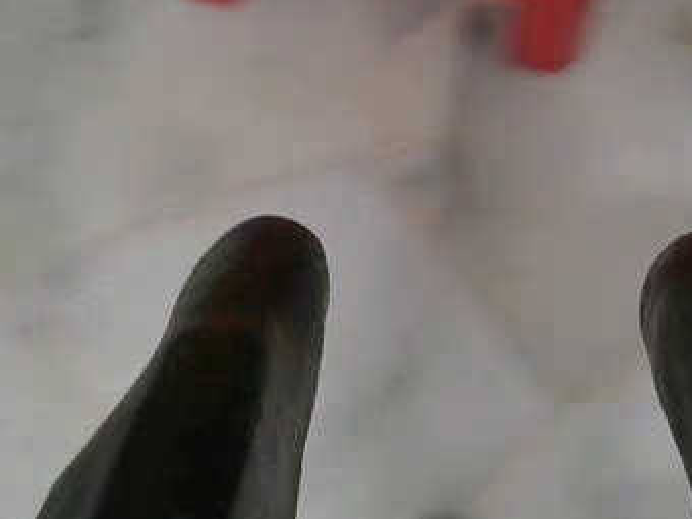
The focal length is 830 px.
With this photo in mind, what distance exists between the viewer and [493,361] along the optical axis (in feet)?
2.064

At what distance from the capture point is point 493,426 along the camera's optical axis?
622 mm

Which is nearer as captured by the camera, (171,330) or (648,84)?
(171,330)

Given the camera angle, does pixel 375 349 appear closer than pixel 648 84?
Yes

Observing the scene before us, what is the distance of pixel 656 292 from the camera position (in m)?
0.100

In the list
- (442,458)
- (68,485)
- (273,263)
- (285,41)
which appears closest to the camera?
(68,485)

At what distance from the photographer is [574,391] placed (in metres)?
0.623

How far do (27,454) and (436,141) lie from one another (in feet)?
1.278

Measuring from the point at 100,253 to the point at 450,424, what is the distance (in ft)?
0.981

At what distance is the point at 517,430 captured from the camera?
0.620 meters

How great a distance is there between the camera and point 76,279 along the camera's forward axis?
65.6cm

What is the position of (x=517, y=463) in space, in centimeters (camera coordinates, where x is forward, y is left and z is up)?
(61.7, -13.0, -15.4)

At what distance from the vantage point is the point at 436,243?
64.5 centimetres

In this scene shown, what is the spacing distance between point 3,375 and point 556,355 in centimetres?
41.7

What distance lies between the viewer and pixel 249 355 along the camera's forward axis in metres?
0.073

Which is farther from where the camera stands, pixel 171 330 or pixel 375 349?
pixel 375 349

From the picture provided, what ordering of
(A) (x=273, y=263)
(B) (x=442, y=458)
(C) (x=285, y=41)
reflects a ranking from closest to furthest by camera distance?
(A) (x=273, y=263) → (B) (x=442, y=458) → (C) (x=285, y=41)

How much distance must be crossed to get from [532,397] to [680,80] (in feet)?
1.065

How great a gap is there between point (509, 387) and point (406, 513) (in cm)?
12.1

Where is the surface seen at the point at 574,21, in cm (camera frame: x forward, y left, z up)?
(61.0, -17.4, 18.1)

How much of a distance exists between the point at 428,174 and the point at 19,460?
37.4 cm

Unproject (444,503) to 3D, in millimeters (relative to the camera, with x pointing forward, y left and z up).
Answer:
(615, -74, -182)

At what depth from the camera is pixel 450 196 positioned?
652 mm
